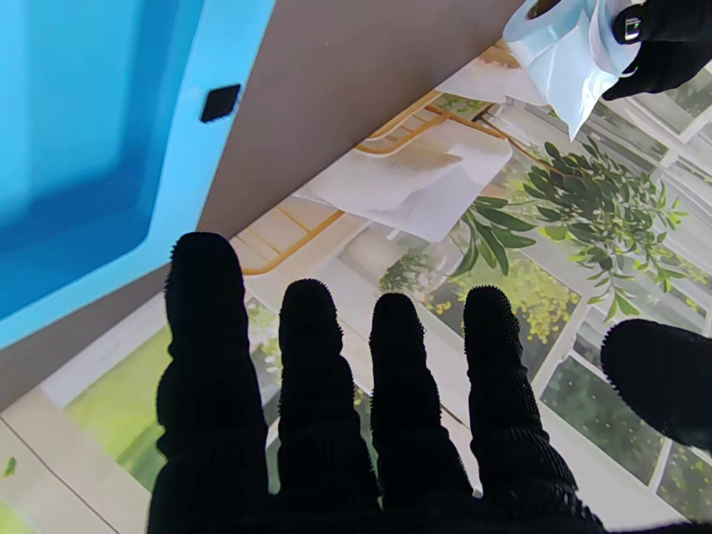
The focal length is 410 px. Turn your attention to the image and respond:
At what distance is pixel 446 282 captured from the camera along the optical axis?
0.556 m

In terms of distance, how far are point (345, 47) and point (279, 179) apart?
0.187 m

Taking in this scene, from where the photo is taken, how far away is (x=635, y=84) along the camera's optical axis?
1.034 feet

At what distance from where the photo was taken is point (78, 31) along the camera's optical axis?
8.23 inches

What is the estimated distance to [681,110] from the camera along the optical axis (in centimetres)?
80.0

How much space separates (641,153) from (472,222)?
0.436 metres

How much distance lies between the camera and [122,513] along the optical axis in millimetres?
420

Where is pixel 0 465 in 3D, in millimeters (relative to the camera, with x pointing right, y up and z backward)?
(-340, -190, -423)

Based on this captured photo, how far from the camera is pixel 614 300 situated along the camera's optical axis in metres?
0.572

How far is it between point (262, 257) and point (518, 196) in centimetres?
41.3

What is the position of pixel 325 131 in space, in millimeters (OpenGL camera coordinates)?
(-37, 176, -533)

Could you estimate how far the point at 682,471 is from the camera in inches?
18.73

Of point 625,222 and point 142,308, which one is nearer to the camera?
point 142,308

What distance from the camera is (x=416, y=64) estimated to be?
603 mm

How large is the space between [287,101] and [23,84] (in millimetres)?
240

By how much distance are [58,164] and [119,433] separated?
306mm

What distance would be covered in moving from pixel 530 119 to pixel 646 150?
248mm

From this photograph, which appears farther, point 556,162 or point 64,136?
point 556,162

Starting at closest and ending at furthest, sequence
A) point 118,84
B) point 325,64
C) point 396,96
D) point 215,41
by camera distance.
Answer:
point 215,41, point 118,84, point 325,64, point 396,96

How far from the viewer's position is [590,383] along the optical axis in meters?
0.509

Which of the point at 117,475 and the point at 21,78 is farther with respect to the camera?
the point at 117,475

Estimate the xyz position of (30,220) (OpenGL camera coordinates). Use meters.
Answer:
(-0.203, 0.029, -0.274)

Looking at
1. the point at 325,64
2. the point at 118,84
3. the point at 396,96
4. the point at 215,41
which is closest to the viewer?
the point at 215,41
